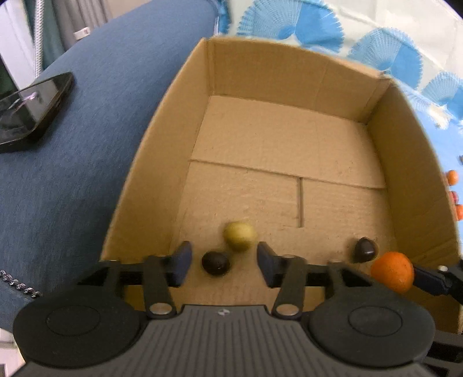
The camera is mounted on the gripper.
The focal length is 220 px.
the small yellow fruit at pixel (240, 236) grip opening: 1.2 inches
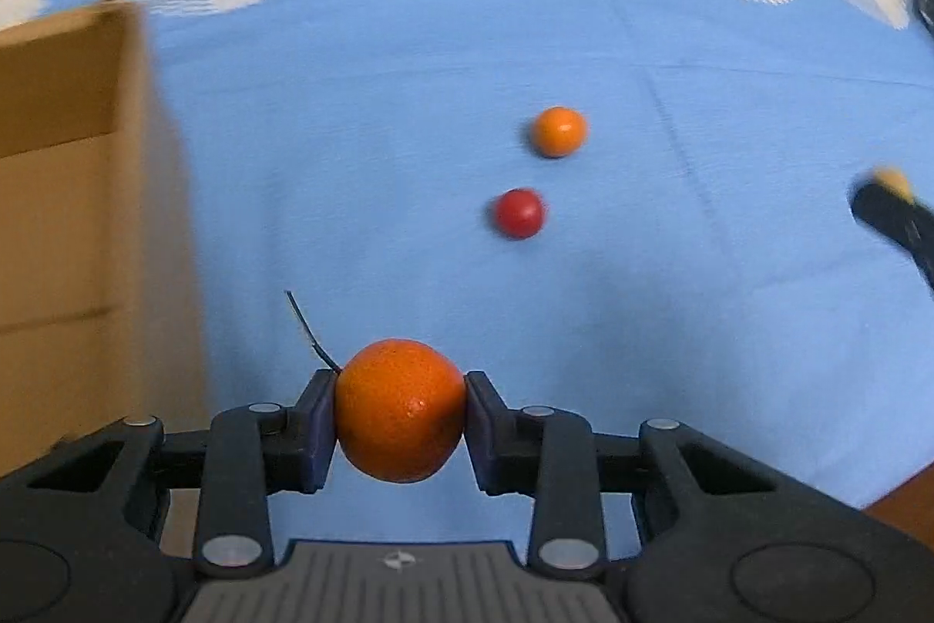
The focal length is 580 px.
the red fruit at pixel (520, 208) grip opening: 1.2 inches
